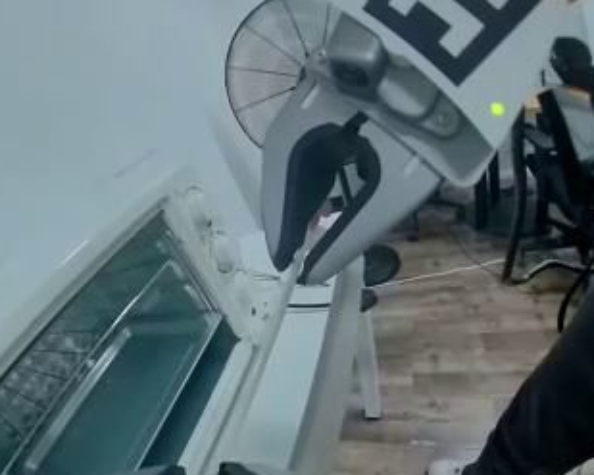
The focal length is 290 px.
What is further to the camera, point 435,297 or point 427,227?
point 427,227

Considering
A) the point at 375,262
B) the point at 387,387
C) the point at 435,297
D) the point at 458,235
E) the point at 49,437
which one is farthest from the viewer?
the point at 458,235

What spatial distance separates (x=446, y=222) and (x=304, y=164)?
81.30 inches

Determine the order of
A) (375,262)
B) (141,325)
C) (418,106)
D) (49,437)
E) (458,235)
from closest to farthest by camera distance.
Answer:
(418,106) → (49,437) → (141,325) → (375,262) → (458,235)

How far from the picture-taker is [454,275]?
5.026ft

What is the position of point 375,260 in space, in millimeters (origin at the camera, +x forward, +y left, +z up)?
(1659, -432, -116)

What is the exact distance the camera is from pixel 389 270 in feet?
5.24

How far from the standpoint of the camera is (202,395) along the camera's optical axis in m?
0.31

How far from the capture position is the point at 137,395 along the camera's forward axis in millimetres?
296

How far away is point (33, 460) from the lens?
19.5 centimetres

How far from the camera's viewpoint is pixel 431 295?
1.45m

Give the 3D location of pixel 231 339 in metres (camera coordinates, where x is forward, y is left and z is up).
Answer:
(0.375, 0.086, -0.138)

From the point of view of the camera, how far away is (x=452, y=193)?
2225 millimetres

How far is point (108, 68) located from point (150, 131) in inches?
10.52

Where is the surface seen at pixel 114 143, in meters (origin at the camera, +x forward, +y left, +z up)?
(0.789, 0.527, 0.321)

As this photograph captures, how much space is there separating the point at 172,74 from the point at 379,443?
1654mm

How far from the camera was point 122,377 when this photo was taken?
326 mm

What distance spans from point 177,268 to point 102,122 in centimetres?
72.3

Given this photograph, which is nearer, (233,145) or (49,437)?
(49,437)

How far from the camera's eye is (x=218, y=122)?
1.44 meters

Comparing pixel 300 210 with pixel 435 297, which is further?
pixel 435 297

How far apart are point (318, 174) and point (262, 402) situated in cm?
28.1

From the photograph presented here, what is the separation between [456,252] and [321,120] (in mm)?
1774
